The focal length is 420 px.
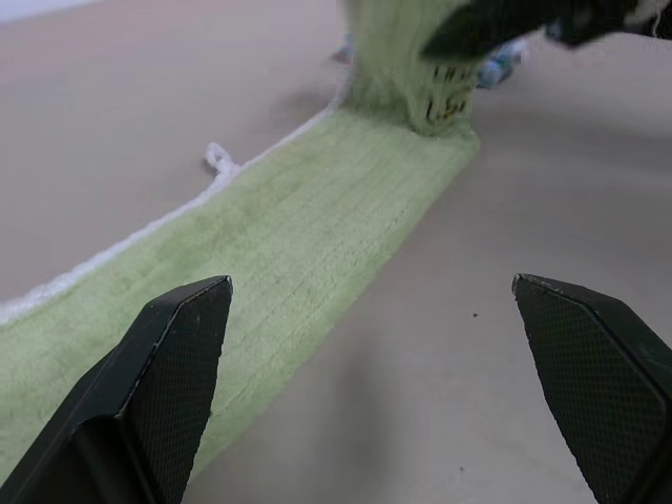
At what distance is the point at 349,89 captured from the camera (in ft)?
1.012

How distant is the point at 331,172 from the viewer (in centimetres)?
25.2

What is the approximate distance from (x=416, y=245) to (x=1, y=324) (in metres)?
0.189

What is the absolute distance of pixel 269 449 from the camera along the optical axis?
0.139 meters

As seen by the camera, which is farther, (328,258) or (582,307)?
(328,258)

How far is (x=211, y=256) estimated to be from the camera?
0.197 m

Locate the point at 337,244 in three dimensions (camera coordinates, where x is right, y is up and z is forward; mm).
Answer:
(0, 5, 209)

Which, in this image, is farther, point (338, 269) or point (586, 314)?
point (338, 269)

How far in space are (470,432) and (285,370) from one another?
0.234 ft

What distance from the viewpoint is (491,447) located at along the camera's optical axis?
0.140 metres

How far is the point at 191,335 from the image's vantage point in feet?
0.257

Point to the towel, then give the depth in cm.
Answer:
(285, 242), 20.7 cm

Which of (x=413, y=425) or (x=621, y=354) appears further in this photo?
(x=413, y=425)

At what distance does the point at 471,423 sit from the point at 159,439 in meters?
0.117

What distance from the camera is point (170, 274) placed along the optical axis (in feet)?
0.615

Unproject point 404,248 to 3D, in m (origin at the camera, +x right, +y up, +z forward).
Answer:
(0.035, 0.003, 0.211)

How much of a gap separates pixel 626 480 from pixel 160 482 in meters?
0.072

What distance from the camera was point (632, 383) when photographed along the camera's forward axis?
62 mm
